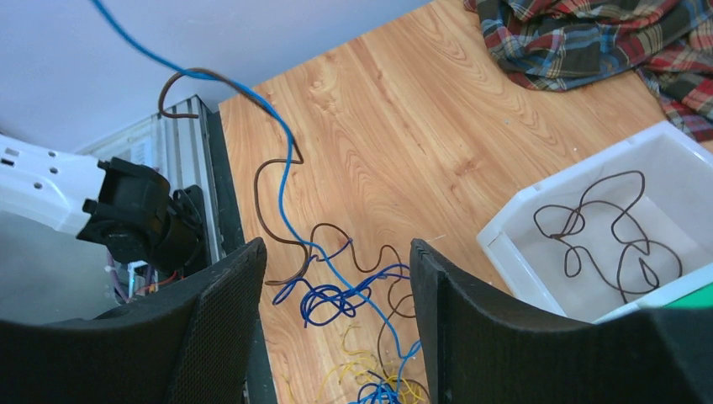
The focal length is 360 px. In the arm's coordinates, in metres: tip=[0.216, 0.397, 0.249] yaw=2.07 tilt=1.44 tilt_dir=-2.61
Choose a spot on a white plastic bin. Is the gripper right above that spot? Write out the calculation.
White plastic bin: at (672, 212)
Going straight down, the gripper lands at: (405, 351)
Error right in the picture ≈ 0.256 m
Error up in the picture ≈ 0.105 m
Picture right, in the arm's axes = (cos(yaw), sin(yaw)) = (cos(2.07), sin(2.07)) = (-0.479, 0.878)
Picture up, in the arm's axes = (-sin(yaw), cos(yaw)) = (-0.878, -0.479)
Move = error right × picture right + error up × picture up = 0.256 × (-0.479, 0.878) + 0.105 × (-0.878, -0.479) = (-0.215, 0.174) m
New position = tip + move = (0.216, 0.397) + (-0.215, 0.174) = (0.001, 0.571) m
Distance to move = √((-0.215)² + 0.174²) = 0.277 m
Lined up (within 0.02 m)? 0.277 ≥ 0.02, so no
